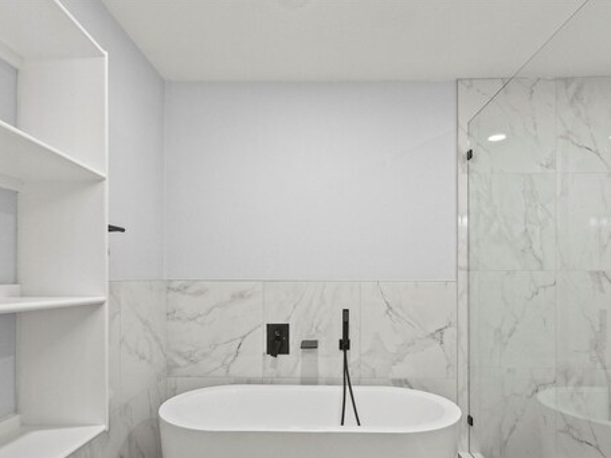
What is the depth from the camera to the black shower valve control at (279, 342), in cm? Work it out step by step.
Opposite edges: (275, 323), (275, 357)
True size parallel to the image plane ≈ 20.3 cm
Size in the image = 357 - 323 = 34 px
Focal length ≈ 450 px
Depth = focal length · true size / size in the image = 450 · 20.3 / 34 = 268.7 cm
